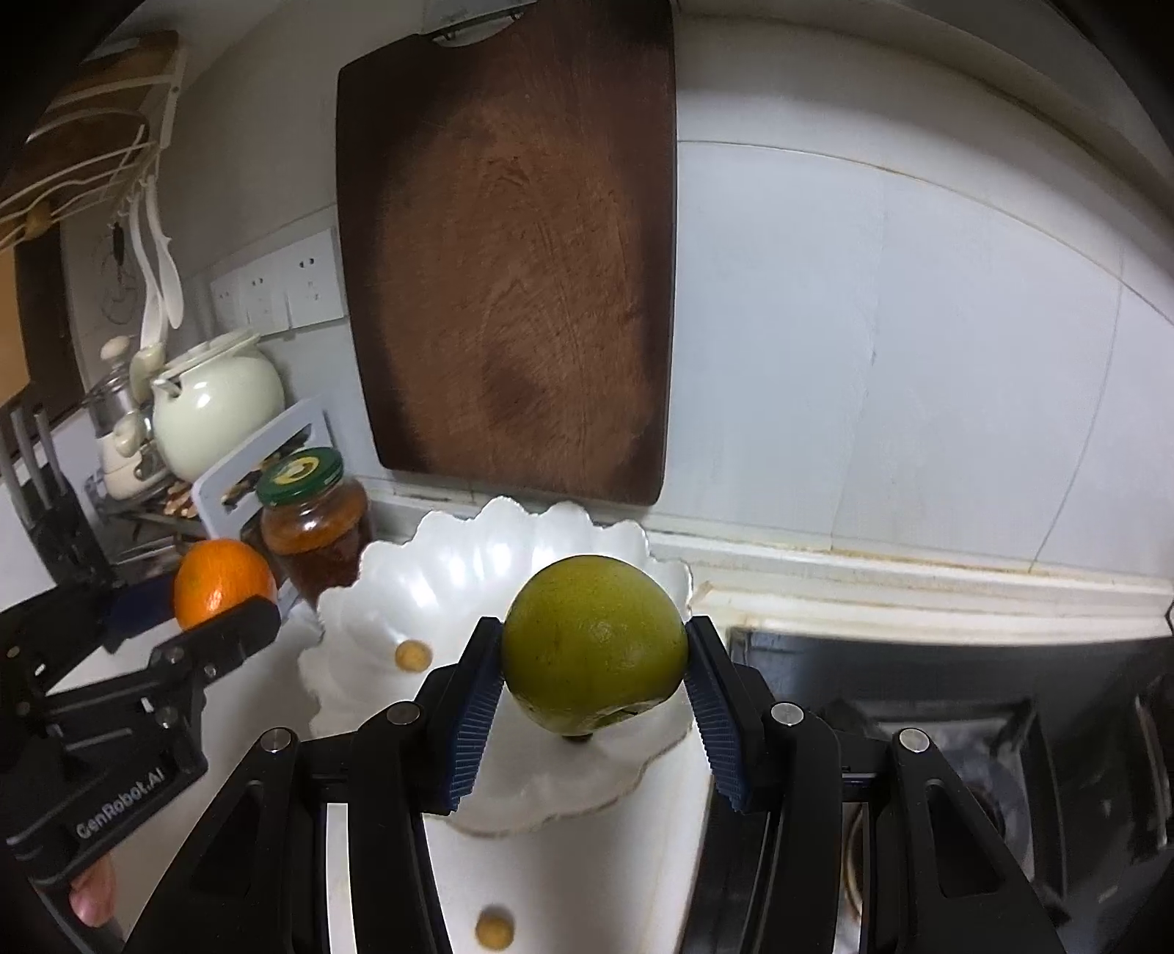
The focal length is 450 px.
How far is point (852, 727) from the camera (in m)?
0.213
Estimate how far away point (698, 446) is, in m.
0.345
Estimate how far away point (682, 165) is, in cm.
22.9
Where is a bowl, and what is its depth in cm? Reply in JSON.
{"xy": [456, 573], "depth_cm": 38.1}
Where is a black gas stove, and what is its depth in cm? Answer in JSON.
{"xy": [954, 704], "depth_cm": 21.5}
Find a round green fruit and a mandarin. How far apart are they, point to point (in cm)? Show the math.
Round green fruit: at (594, 652), depth ≈ 9.5 cm
Mandarin: at (219, 579), depth ≈ 11.4 cm
Difference across the image ≈ 12.8 cm
Depth difference = 11.4 − 9.5 = 1.9 cm
Straight-line distance = √(difference across the image² + depth difference²) = √(12.8² + 1.9²) = 12.9 cm
